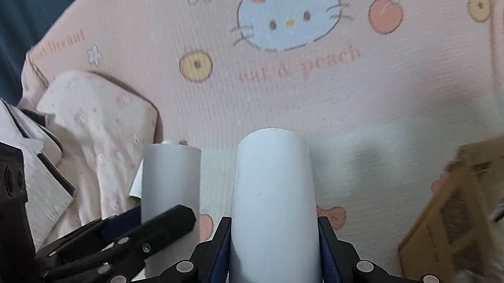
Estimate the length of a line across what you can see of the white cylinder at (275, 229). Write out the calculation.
Real size ≈ 4.1 cm
Opposite edges: (231, 229), (317, 229)
Size in pixels = 317 - 231 = 86 px
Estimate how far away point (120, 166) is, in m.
0.339
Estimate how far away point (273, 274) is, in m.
0.087
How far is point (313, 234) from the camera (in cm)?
10.3
